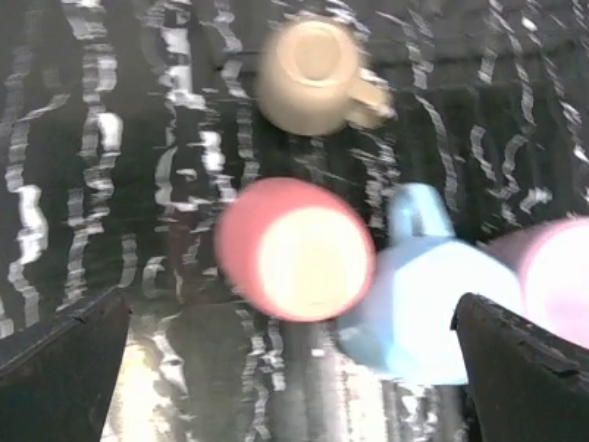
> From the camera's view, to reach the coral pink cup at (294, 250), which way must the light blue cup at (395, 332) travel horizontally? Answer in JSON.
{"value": "left"}
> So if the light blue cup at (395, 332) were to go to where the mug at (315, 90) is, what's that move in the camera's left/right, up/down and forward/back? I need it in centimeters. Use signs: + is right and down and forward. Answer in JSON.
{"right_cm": -3.5, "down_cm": -12.7, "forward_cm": 7.0}
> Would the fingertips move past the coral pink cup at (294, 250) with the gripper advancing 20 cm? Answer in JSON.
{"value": true}
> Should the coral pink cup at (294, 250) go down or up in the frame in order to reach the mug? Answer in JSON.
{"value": "up"}
